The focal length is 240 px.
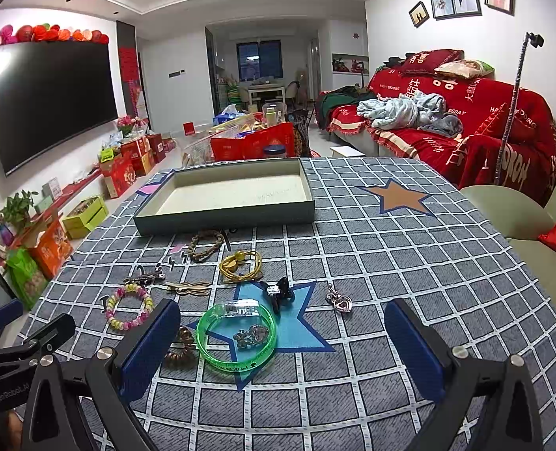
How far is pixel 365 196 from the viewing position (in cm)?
41.6

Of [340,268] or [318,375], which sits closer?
[318,375]

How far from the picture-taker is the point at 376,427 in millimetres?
120

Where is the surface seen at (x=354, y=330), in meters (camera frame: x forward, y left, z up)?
(0.199, -0.070, -0.096)

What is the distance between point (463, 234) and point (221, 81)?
6.25 meters

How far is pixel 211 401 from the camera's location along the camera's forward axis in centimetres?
15.0

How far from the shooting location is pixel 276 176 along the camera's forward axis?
0.51 metres

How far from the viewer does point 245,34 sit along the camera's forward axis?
4.60 metres

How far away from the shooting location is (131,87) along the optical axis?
2703 mm

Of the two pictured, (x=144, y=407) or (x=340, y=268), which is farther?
(x=340, y=268)

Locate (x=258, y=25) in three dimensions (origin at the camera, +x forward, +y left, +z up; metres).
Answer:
(4.189, 0.468, 4.635)

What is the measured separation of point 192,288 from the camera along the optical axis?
0.842 feet

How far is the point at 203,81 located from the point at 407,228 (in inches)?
196.36

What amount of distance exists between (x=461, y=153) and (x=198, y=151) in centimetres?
109.3

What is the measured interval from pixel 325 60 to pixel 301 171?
196.00 inches

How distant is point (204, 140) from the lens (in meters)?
0.92

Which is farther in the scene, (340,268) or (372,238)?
(372,238)

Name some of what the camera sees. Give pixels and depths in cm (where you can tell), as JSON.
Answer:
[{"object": "heart pendant", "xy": [340, 301], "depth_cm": 22.7}, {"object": "tray", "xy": [224, 215], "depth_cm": 34.1}, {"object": "green bangle", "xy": [236, 337]}, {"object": "coil hair tie", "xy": [180, 351]}]
